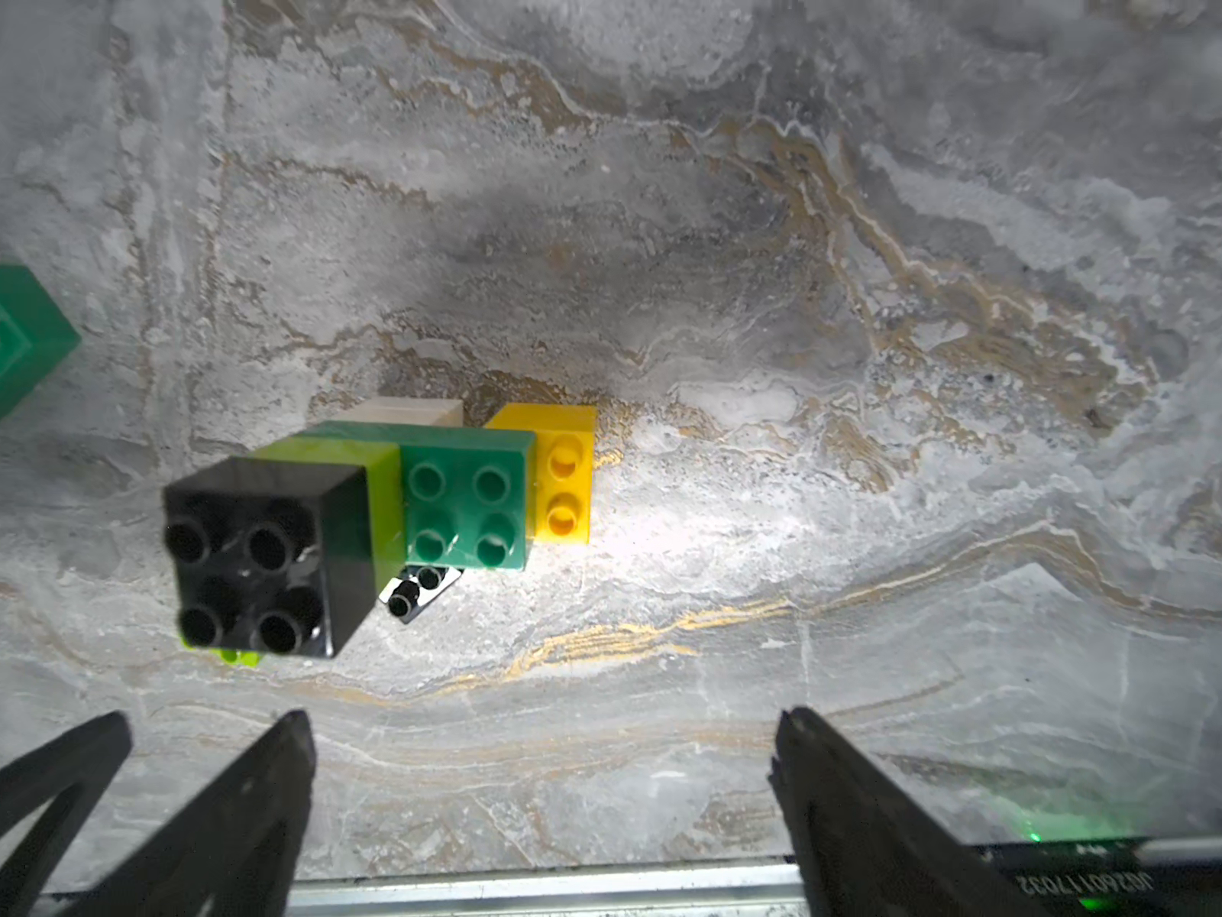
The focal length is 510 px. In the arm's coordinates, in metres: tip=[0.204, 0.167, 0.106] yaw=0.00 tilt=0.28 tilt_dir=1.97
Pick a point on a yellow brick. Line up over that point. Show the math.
Yellow brick: pixel (562, 425)
Spot straight below the gripper: (586, 535)
Offset right in the image ≈ -0.006 m
Offset up in the image ≈ 0.044 m
Image right, in the arm's axes = (cos(yaw), sin(yaw)) = (cos(0.00), sin(0.00)) = (1.000, 0.000)
Image up, in the arm's axes = (-sin(yaw), cos(yaw)) = (0.000, 1.000)
Move = offset right * image right + offset up * image up = -0.006 * (1.000, 0.000) + 0.044 * (0.000, 1.000) = (-0.006, 0.044) m
New position = tip + move = (0.204, 0.167) + (-0.006, 0.044) = (0.198, 0.211) m
Length of the move = sqrt((-0.006)^2 + 0.044^2) = 0.044 m
Lined up to begin with (within 0.02 m)? 0.044 >= 0.02, so no
